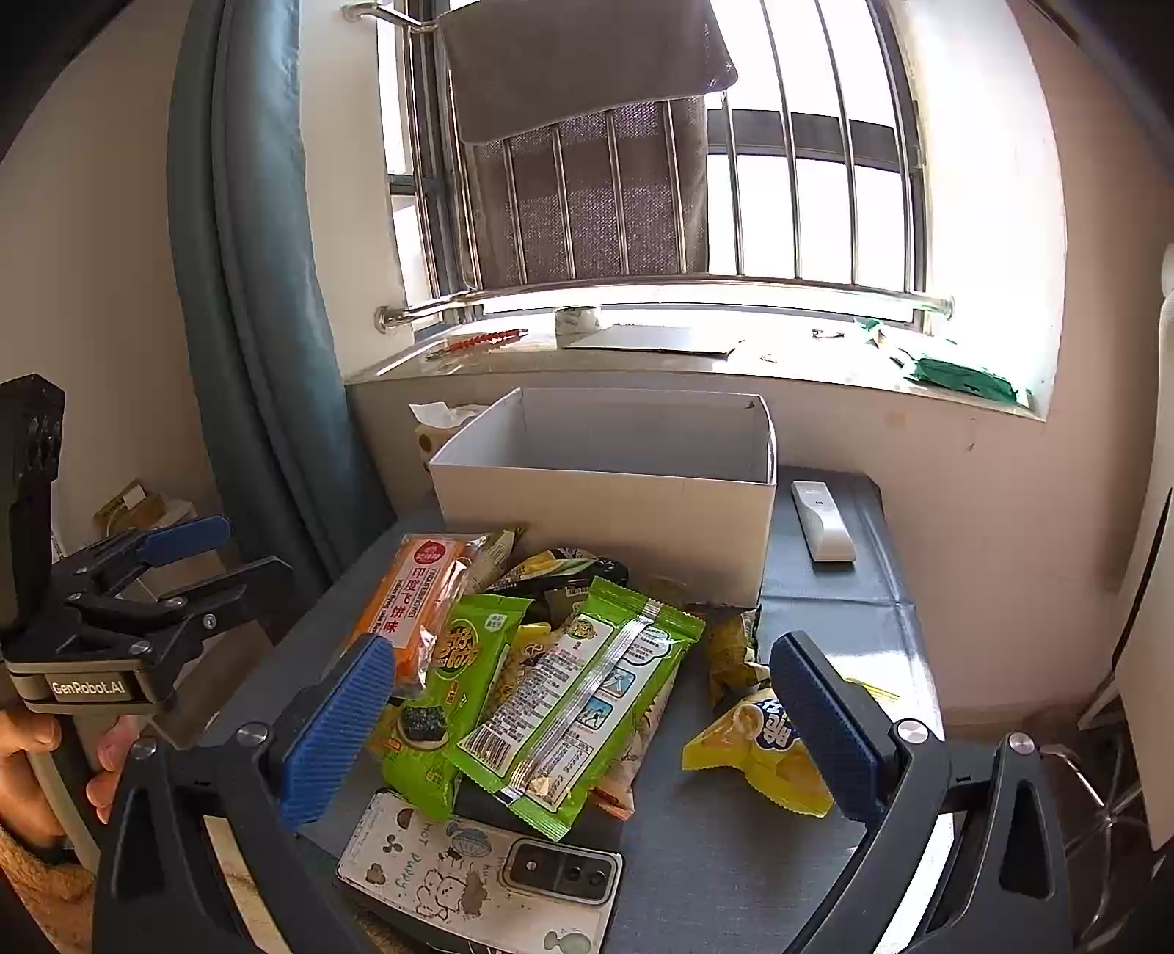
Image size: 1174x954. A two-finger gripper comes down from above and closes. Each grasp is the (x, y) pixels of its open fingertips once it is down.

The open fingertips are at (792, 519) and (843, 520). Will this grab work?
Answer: Yes

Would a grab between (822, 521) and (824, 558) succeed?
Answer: No

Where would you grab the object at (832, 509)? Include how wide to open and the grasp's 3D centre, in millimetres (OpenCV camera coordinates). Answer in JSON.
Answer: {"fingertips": [[789, 530], [850, 528]], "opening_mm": 73, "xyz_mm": [252, 23, 422]}

